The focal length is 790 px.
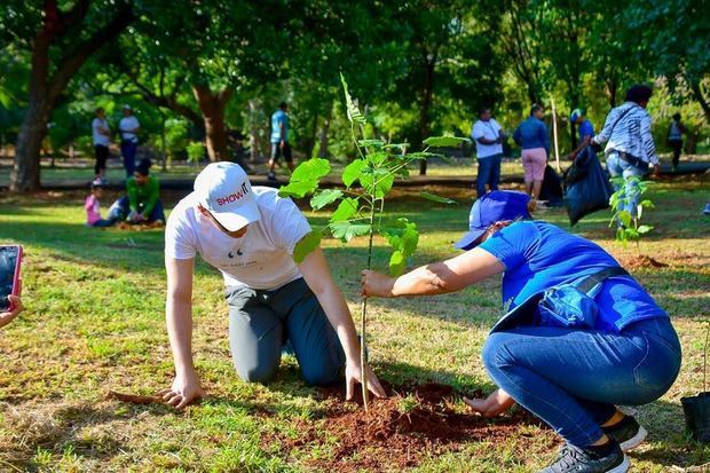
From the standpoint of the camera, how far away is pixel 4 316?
308 centimetres

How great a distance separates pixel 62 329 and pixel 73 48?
1200 cm

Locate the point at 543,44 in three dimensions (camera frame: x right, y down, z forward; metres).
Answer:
(4.99, -5.09, 20.94)

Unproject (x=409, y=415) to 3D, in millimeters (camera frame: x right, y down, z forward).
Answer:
(227, 746, 3303)

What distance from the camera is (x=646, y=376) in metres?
2.62

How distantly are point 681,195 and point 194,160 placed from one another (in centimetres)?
2467

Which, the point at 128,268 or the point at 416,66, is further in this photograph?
the point at 416,66

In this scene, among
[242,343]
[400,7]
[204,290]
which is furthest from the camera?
[400,7]

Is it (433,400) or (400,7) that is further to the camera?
(400,7)

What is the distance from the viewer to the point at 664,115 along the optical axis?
2856 cm

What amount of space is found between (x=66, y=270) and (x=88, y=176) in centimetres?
1822

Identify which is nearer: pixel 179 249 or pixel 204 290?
pixel 179 249

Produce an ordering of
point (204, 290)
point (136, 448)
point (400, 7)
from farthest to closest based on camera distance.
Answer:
point (400, 7) > point (204, 290) > point (136, 448)

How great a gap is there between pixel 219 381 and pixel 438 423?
48.0 inches

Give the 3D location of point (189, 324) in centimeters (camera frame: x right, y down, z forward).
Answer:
(-73, 39, 348)

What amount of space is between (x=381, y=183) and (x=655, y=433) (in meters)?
1.56

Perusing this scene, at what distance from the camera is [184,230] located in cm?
348

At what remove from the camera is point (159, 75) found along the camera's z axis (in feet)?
66.5

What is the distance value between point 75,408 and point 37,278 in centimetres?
264

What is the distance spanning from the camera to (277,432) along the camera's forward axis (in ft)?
10.9

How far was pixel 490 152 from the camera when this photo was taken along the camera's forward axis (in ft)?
40.9

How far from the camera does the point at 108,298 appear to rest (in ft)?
18.2

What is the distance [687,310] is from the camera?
529cm
